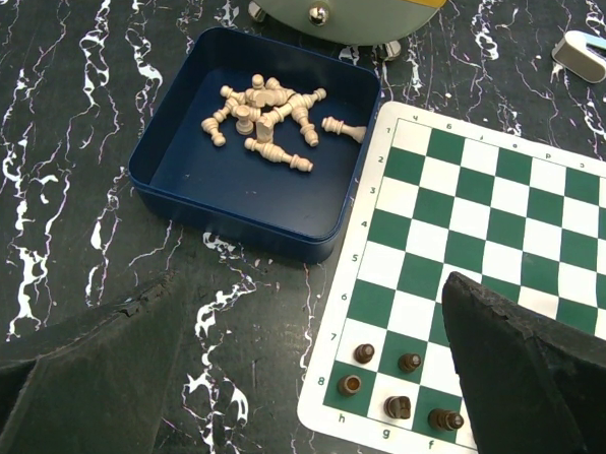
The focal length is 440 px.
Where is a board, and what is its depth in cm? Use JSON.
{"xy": [485, 204], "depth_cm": 43.5}
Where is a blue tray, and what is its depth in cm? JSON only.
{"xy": [273, 206], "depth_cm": 41.4}
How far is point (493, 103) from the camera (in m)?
0.486
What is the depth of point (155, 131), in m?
0.388
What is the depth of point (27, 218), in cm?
39.1
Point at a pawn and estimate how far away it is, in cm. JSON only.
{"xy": [300, 113], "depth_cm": 44.0}
